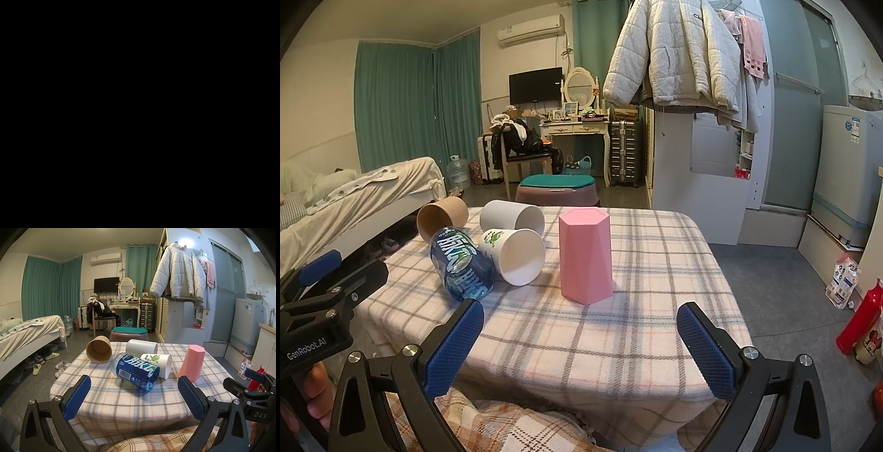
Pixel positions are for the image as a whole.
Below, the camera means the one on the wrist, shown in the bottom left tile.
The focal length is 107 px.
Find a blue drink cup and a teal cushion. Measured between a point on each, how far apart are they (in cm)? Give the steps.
Blue drink cup: pixel (136, 372), depth ≈ 22.7 cm
Teal cushion: pixel (129, 330), depth ≈ 92.9 cm
Offset across the image ≈ 19.9 cm
Depth offset = 92.9 - 22.7 = 70.2 cm
Distance = √(offset across the image² + depth offset²) = √(19.9² + 70.2²) = 73.0 cm
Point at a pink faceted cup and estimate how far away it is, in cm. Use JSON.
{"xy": [191, 362], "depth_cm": 25.2}
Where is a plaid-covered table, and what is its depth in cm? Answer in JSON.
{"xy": [120, 400], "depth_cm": 21.4}
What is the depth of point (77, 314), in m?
2.926
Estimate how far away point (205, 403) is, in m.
0.058
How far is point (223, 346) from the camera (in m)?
1.322
